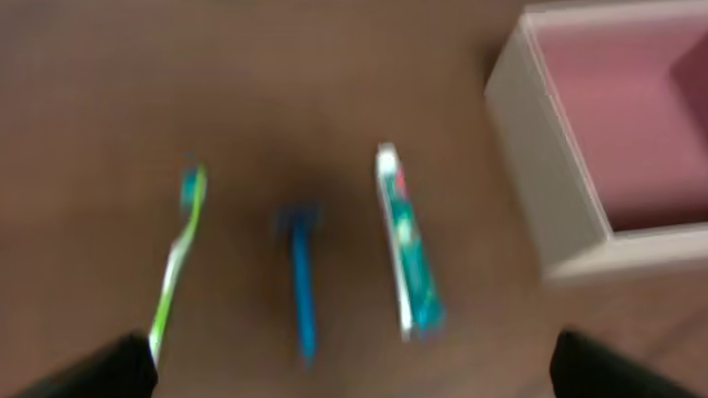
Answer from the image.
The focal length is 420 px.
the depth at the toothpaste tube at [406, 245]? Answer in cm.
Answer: 32.7 centimetres.
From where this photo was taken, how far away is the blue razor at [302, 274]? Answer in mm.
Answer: 319 millimetres.
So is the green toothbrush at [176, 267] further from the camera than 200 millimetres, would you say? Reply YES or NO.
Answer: YES.
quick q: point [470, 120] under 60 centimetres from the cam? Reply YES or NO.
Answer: YES.
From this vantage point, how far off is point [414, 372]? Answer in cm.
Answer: 30.6 centimetres.
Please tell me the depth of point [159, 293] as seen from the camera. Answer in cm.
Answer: 32.4 centimetres.
